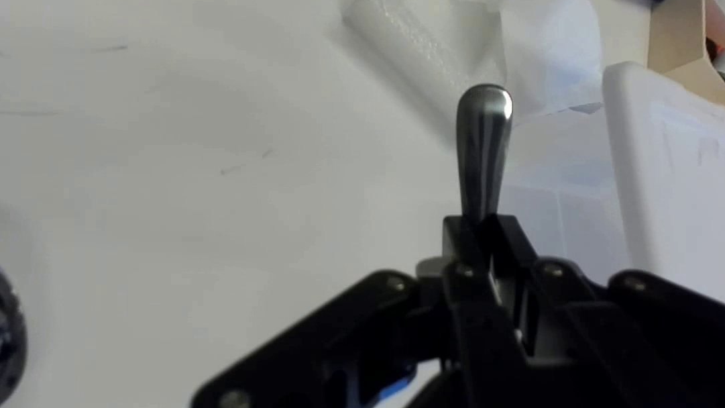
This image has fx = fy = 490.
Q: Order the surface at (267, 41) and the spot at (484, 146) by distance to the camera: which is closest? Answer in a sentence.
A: Measured from the camera, the closer of the surface at (267, 41) and the spot at (484, 146) is the spot at (484, 146).
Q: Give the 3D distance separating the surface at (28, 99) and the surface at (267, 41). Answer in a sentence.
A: Between the surface at (28, 99) and the surface at (267, 41), the distance is 11.9 cm.
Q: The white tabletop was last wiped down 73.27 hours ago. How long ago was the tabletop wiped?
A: 73.27 hours ago
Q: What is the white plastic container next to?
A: It is next to a brown cardboard box.
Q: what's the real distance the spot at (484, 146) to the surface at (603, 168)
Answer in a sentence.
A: The estimated distance from the surface at (603, 168) to the spot at (484, 146) is 35.6 cm.
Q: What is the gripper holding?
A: It is holding a shiny metal object with a rounded end, like a utensil handle.
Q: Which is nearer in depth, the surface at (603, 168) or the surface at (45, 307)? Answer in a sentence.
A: Of the surface at (603, 168) and the surface at (45, 307), the one in front from the camera's view is the surface at (45, 307).
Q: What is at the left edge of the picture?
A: A dark, shiny, rounded object is partly in view there.
